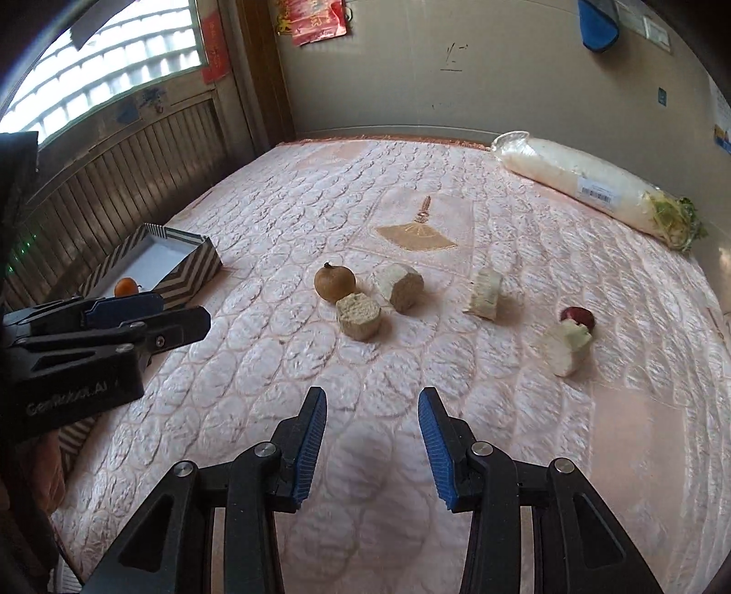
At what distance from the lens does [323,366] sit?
0.167m

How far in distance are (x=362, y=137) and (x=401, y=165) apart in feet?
0.714

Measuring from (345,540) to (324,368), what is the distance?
9.9 centimetres

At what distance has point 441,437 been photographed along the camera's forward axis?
8.8 centimetres

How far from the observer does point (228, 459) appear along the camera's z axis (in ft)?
0.436

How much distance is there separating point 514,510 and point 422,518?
0.071 m

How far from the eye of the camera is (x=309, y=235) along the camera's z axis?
0.848 feet

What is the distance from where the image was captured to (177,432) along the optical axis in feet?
0.472

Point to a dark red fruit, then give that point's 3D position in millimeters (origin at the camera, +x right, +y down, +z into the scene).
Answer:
(578, 316), at (139, -5, 147)

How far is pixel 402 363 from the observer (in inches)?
6.40

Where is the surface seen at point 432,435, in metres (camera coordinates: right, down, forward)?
(0.024, 0.041, 0.098)

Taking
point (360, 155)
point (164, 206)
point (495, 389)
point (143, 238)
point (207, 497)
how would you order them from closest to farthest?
point (207, 497)
point (495, 389)
point (143, 238)
point (360, 155)
point (164, 206)

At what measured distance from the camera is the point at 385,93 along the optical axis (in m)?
0.536

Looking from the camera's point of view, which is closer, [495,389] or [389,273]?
[495,389]

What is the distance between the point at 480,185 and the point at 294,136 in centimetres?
67.3

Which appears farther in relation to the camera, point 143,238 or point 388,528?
point 143,238

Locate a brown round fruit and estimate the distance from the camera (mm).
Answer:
[335, 282], 185 mm

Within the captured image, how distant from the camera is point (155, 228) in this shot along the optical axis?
0.287 metres

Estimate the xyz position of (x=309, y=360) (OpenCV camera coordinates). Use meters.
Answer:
(-0.036, 0.022, 0.171)
